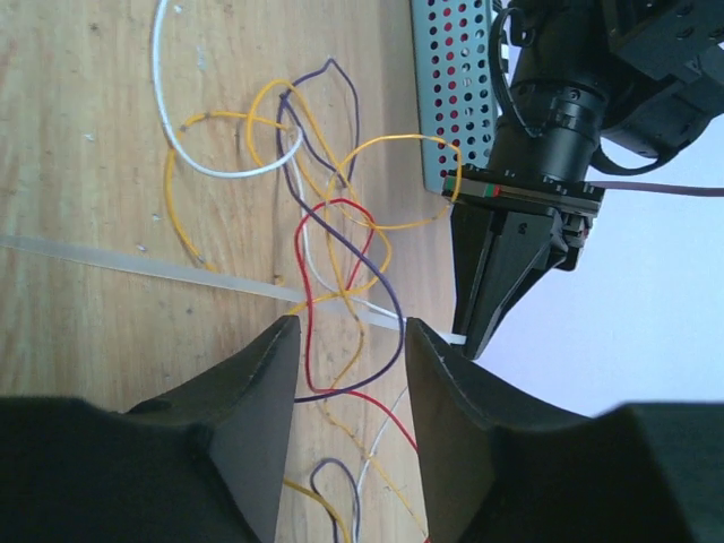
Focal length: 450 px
10 centimeters: is the spot at (x=285, y=526) farther than that from the camera?
Answer:
Yes
36 centimeters: is the spot at (x=429, y=164) farther than that from the camera?
Answer:
Yes
6 centimeters: is the spot at (x=84, y=336) farther than that from the camera?
Answer:
Yes
20 centimeters: is the spot at (x=459, y=273) farther than that from the camera?
Answer:
Yes
20 centimeters: is the spot at (x=31, y=365) farther than that from the camera?
Answer:
No
40 centimeters: is the spot at (x=330, y=411) farther than that from the camera?
Answer:
No
What's the depth of the spot at (x=488, y=230) in this frame?
Answer:
Estimated at 23.2 centimeters.
Find the distance between the spot at (x=31, y=365) and the spot at (x=488, y=230).
Answer:
They're about 19.8 centimeters apart.
